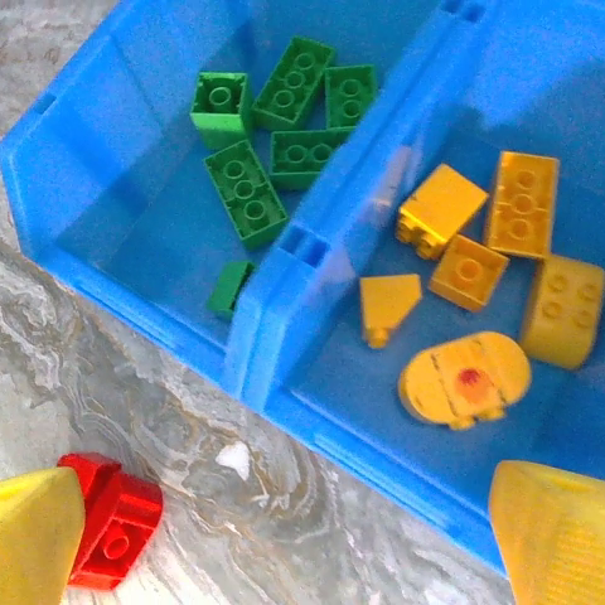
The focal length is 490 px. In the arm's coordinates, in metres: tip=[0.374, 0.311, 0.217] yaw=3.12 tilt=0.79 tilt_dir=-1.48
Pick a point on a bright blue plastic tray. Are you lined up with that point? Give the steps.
Bright blue plastic tray: at (261, 334)
Where the gripper would land if lowered straight down: (326, 480)
Error right in the picture ≈ -0.020 m
Error up in the picture ≈ 0.057 m
Picture right, in the arm's axes = (cos(yaw), sin(yaw)) = (cos(3.12), sin(3.12)) = (-1.000, 0.022)
Picture up, in the arm's axes = (-sin(yaw), cos(yaw)) = (-0.022, -1.000)
Move = error right × picture right + error up × picture up = -0.020 × (-1.000, 0.022) + 0.057 × (-0.022, -1.000) = (0.019, -0.057) m
Target = tip + move = (0.374, 0.311) + (0.019, -0.057) = (0.393, 0.254) m
Distance to move = √(0.019² + (-0.057)²) = 0.060 m
Lined up (within 0.02 m)? 0.060 ≥ 0.02, so no
